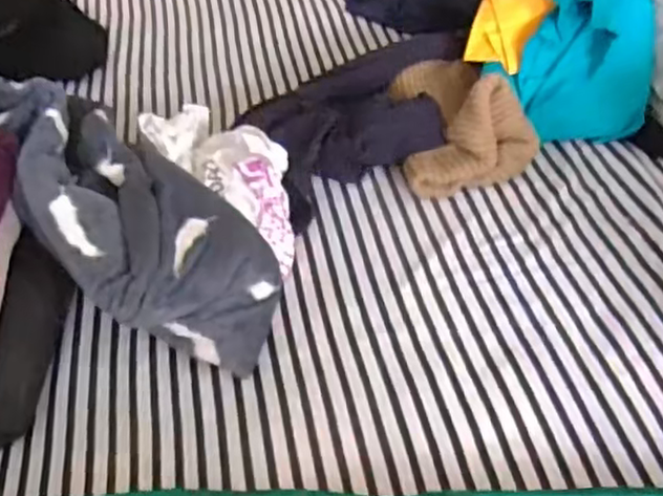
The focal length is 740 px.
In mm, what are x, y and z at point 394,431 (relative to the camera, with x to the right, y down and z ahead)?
(55, 158, 643)

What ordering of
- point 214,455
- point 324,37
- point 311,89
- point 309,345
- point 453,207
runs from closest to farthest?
point 214,455
point 309,345
point 453,207
point 311,89
point 324,37

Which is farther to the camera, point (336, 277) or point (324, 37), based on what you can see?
point (324, 37)

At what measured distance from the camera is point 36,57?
43.59 inches

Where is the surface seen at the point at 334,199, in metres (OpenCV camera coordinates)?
(0.003, -0.058, 0.887)

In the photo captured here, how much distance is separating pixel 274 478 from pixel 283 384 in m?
0.10

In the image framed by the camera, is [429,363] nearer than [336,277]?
Yes

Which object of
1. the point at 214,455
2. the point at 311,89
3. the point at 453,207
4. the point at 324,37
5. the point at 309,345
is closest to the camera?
the point at 214,455

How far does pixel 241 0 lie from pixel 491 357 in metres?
0.87

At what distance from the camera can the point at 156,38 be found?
1.22 metres

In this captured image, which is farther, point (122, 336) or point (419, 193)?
point (419, 193)

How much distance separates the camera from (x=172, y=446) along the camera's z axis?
2.167 ft

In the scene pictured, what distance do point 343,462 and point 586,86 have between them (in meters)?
0.54

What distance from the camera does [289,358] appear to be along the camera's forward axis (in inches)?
28.19

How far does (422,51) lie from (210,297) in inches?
21.75

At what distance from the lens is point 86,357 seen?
74.4 cm

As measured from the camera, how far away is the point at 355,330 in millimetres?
736

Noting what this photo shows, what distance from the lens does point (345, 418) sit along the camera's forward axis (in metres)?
0.66

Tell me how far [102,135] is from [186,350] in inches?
9.54

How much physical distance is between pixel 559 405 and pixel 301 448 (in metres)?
0.23

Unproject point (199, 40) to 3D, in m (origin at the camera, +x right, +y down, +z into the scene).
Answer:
(-0.214, -0.338, 1.208)

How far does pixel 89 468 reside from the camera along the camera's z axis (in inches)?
25.57

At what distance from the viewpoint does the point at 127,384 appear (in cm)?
71.4
